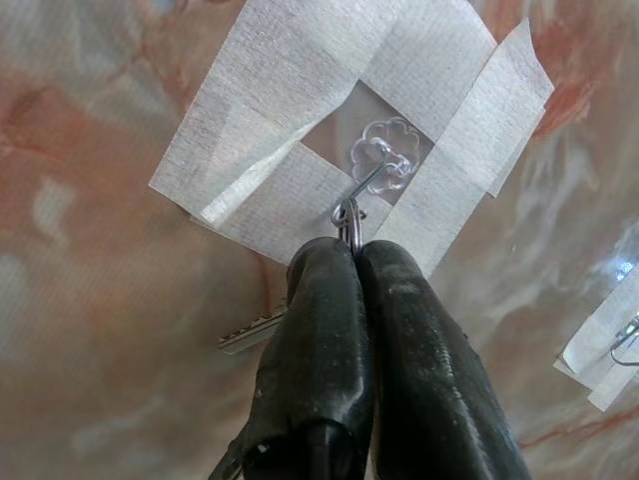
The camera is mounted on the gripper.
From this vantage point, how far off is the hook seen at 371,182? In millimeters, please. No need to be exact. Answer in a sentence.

The depth is 124 mm.

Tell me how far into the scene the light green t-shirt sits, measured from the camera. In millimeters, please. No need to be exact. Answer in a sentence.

I don't see a light green t-shirt.

